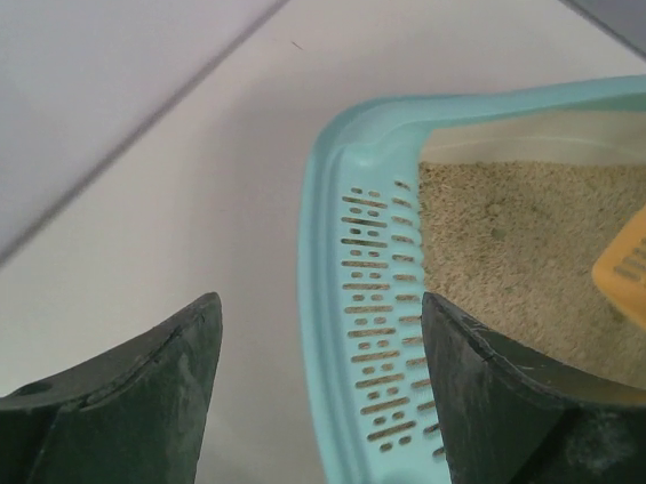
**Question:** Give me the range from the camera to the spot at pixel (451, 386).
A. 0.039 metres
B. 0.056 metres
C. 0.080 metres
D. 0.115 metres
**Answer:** D

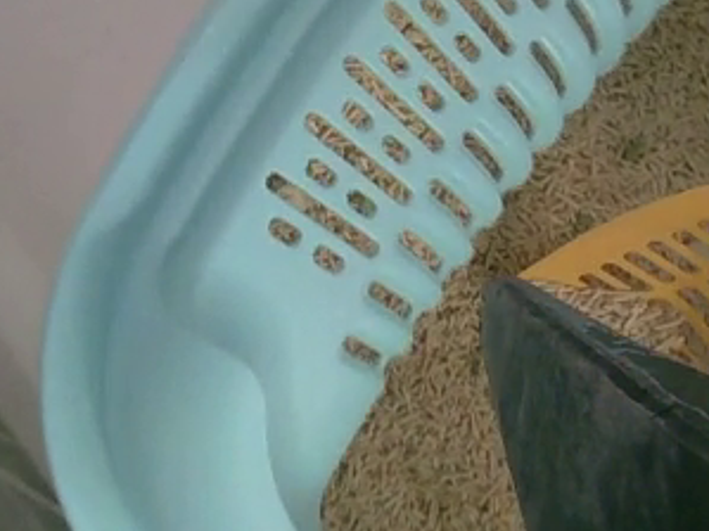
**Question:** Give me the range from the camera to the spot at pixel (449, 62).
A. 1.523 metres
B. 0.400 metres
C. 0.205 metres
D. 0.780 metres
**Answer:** C

